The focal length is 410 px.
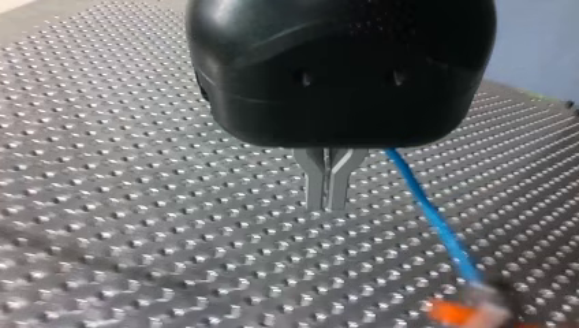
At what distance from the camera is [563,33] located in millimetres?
672

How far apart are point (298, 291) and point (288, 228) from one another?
0.191ft

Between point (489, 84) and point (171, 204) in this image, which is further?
point (489, 84)

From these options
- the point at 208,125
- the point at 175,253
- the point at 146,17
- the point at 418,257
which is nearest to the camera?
the point at 175,253

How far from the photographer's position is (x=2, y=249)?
242 mm

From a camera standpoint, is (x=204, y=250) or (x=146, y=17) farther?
(x=146, y=17)

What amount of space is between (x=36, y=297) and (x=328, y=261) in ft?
0.58

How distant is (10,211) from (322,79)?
0.873 feet

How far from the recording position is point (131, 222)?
279mm

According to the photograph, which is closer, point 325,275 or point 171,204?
point 325,275

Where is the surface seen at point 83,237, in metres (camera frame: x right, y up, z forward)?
(-0.131, -0.040, 0.262)

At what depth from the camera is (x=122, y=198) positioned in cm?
29.5

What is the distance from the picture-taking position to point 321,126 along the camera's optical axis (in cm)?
9.1

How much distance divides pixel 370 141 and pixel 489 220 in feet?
1.06

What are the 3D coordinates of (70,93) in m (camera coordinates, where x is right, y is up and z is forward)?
(-0.206, 0.073, 0.386)

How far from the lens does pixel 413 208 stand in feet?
1.19

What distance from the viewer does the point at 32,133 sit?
331 millimetres

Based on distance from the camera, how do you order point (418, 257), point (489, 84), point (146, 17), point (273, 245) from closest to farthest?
point (273, 245), point (418, 257), point (146, 17), point (489, 84)

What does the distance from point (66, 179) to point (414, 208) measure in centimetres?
27.6

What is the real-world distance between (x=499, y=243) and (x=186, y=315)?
0.849 ft

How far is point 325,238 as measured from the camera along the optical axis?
0.31 m

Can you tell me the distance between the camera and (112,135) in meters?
0.35

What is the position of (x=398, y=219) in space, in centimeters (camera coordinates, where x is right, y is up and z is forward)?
(8.7, -3.8, 34.4)
